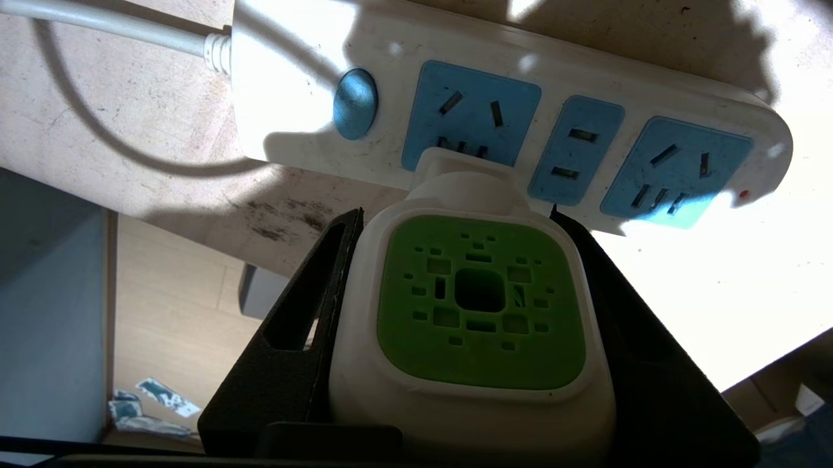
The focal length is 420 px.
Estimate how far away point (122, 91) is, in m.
0.15
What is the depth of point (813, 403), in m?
0.81
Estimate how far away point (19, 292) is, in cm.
86.1
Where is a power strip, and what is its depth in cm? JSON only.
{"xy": [390, 97], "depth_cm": 12.3}
